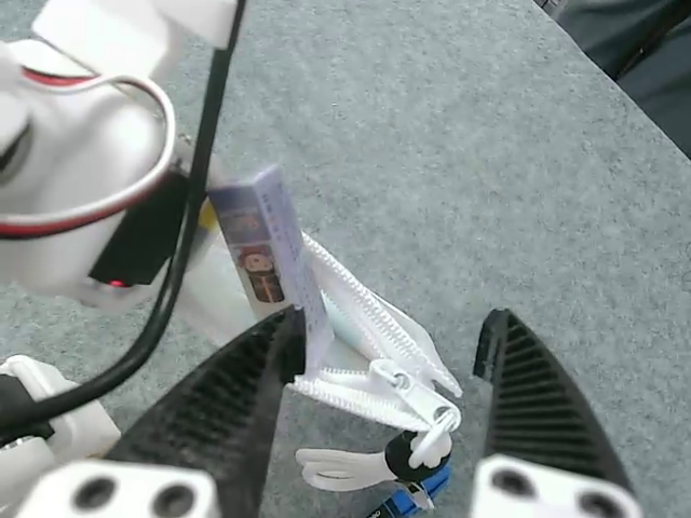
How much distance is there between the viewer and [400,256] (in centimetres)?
36.2

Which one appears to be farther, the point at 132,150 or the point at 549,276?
the point at 549,276

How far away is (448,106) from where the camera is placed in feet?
1.371

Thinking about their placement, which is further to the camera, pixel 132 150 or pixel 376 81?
pixel 376 81

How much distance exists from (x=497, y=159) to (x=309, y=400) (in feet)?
0.801

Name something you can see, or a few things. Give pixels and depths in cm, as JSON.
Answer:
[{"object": "grey table", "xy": [454, 130], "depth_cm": 40.9}]

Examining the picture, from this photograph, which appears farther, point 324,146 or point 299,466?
point 324,146

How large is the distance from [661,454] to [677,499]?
0.029 metres

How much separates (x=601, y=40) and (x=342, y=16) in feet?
1.521

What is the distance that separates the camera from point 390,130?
1.321 ft

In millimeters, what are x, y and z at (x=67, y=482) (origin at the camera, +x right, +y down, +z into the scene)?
(-41, 34, 73)

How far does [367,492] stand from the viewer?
0.302m

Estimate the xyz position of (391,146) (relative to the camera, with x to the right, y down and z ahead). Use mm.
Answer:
(42, -87, 397)

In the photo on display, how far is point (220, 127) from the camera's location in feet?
1.261

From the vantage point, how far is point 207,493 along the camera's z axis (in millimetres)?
73

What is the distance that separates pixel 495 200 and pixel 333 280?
25.6 centimetres

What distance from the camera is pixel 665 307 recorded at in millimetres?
372

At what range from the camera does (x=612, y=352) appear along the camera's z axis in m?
0.354
